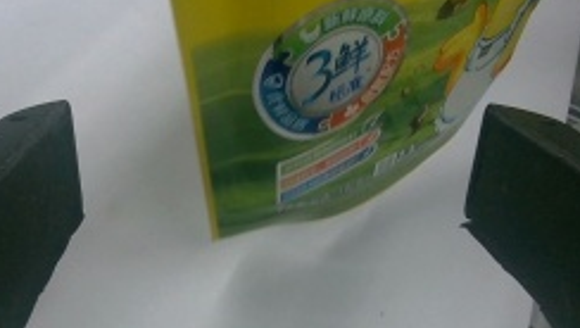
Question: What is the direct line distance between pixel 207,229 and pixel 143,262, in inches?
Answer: 1.1 inches

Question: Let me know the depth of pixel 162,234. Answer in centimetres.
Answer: 20.3 centimetres

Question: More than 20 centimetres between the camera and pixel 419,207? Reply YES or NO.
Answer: YES

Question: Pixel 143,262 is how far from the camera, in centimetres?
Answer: 19.4 centimetres

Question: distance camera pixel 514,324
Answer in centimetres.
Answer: 21.1 centimetres

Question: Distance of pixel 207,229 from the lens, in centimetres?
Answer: 20.9 centimetres

